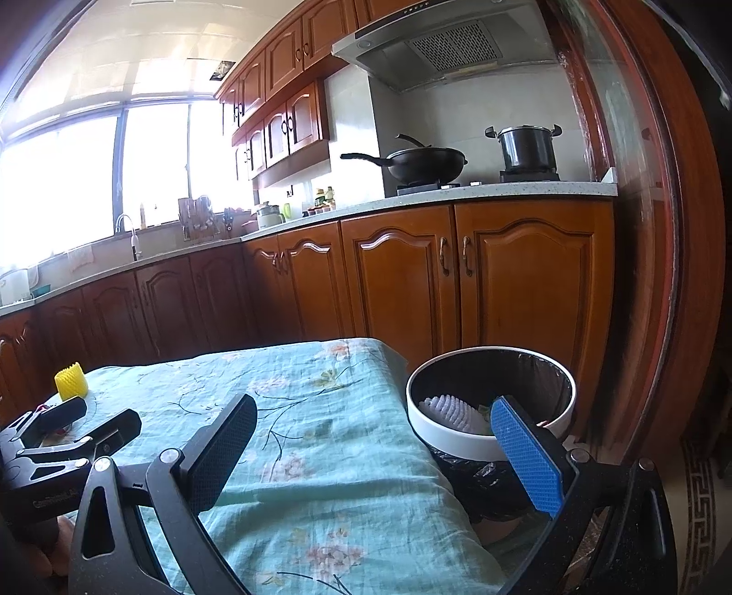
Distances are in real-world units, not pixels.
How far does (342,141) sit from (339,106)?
22.1 centimetres

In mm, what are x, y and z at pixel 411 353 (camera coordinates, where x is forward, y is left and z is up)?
(1001, -143, -142)

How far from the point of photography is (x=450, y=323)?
0.862m

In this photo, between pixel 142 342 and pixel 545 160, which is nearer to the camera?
pixel 545 160

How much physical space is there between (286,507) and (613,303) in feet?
2.714

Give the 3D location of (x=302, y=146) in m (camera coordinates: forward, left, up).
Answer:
(1.402, 0.404, 0.972)

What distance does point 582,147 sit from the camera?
2.595 ft

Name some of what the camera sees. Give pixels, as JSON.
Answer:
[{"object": "bin", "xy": [491, 393]}, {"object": "white foam net", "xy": [446, 406]}]

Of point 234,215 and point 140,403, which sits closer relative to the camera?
point 140,403

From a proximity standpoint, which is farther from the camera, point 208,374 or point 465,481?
point 208,374

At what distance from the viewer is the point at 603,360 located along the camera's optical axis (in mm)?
580

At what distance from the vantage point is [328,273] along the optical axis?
1153 mm

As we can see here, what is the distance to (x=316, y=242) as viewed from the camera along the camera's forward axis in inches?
45.12

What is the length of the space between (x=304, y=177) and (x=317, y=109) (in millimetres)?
688

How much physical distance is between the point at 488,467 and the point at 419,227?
0.739 metres

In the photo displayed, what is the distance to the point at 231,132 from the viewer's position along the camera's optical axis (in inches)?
66.71

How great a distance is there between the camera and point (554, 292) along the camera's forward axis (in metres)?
0.628

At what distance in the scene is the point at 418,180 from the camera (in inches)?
39.02
